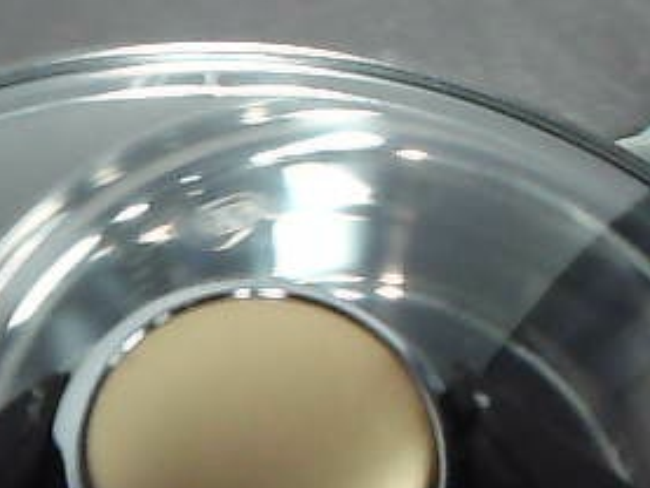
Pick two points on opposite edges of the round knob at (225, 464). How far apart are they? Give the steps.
Actual span: about 3.5 cm
Edges: (85, 464), (439, 464)
Apparent span = 439 - 85 = 354 px
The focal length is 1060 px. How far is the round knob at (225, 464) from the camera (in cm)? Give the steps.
Depth = focal length * actual span / apparent span = 1060 * 3.5 / 354 = 10.5 cm
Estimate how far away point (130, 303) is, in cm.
17.6
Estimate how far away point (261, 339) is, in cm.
11.0
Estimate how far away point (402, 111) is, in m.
0.184
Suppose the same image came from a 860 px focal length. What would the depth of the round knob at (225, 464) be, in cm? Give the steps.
Depth = focal length * actual span / apparent span = 860 * 3.5 / 354 = 8.5 cm
